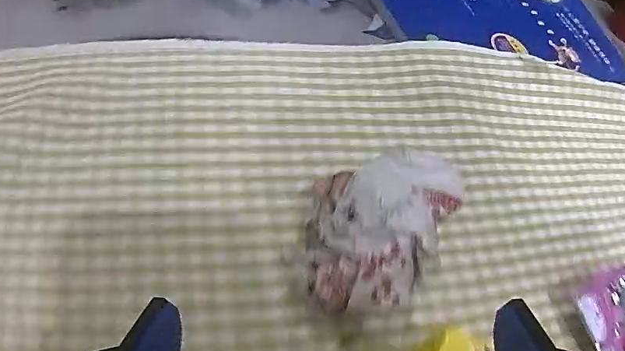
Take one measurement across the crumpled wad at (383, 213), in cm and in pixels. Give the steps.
Physical size ≈ 7.3 cm
Endpoints: (369, 314), (392, 151)
Apparent size = √((392 - 369)² + (314 - 151)²) = 165 px
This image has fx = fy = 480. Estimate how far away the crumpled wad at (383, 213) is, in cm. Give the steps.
Depth = focal length · physical size / apparent size = 480 · 7.3 / 165 = 21.2 cm
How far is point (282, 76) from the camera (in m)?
0.30
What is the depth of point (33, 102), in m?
0.24
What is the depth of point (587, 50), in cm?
40.7
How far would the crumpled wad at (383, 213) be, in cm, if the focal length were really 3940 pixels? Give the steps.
Depth = focal length · physical size / apparent size = 3940 · 7.3 / 165 = 174.3 cm
